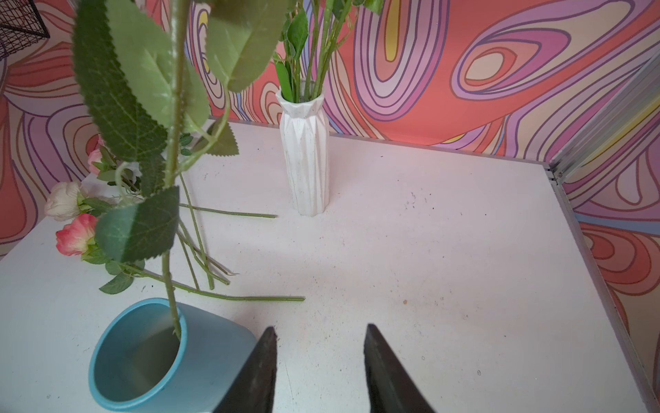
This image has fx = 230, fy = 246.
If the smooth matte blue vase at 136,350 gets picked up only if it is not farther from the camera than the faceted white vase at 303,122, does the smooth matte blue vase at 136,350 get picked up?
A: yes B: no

A

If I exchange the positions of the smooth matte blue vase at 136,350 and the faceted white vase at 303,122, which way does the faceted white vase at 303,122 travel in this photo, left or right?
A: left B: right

A

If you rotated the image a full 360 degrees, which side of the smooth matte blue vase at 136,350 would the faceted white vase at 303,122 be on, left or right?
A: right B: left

A

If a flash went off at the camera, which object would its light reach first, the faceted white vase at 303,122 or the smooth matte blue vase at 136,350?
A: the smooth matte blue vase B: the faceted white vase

A

